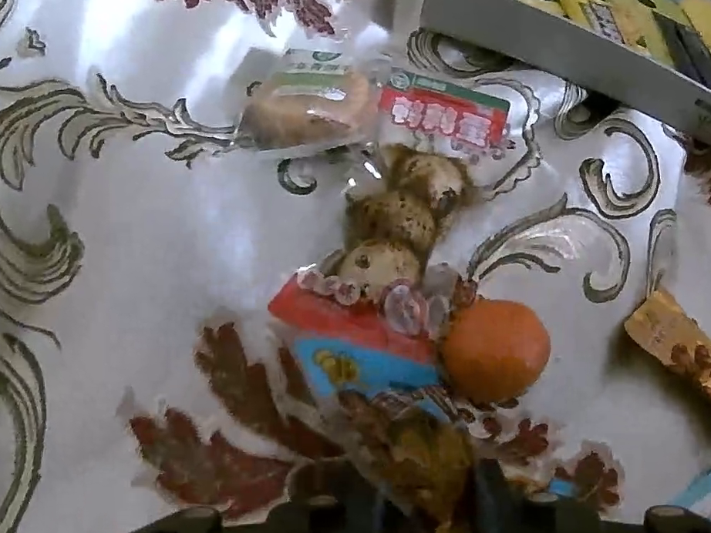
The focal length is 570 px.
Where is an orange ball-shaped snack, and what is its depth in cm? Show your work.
Location: (494, 350)
Edges: (466, 308), (523, 392)
Apparent span = sqrt((523 - 466)^2 + (392 - 308)^2) = 102 px
Real span ≈ 3.6 cm
Depth = focal length * real span / apparent span = 570 * 3.6 / 102 = 20.1 cm
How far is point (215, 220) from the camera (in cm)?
19.6
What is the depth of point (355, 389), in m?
0.160
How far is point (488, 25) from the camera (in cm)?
26.9
